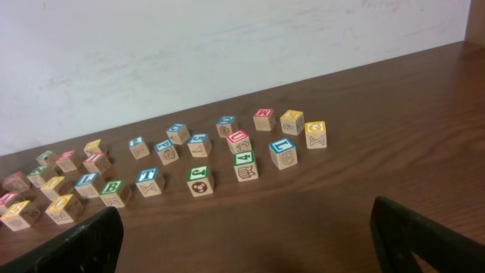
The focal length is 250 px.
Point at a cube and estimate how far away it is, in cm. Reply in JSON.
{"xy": [245, 159], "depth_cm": 34.8}
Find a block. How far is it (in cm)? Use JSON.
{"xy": [282, 147], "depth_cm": 35.1}
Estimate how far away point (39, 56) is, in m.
0.54
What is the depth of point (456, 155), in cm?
30.2
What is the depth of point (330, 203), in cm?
29.0
